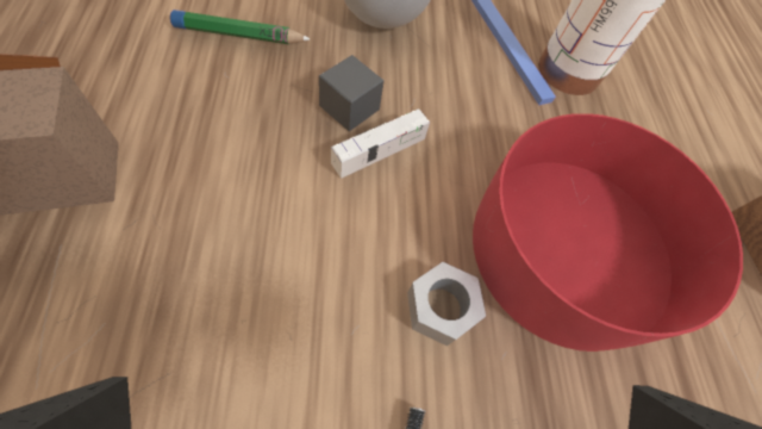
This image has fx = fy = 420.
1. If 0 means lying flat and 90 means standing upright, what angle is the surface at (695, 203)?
roughly 89°
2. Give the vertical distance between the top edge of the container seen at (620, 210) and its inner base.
roughly 4.1 cm
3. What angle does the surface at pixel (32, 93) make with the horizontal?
roughly 0°
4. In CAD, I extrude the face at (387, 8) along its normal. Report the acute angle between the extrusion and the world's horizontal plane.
roughly 4°
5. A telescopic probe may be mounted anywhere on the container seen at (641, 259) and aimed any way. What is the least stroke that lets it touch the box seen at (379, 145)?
roughly 4.9 cm
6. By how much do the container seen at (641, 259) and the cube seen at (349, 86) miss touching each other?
roughly 8.3 cm
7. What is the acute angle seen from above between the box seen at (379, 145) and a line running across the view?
roughly 33°
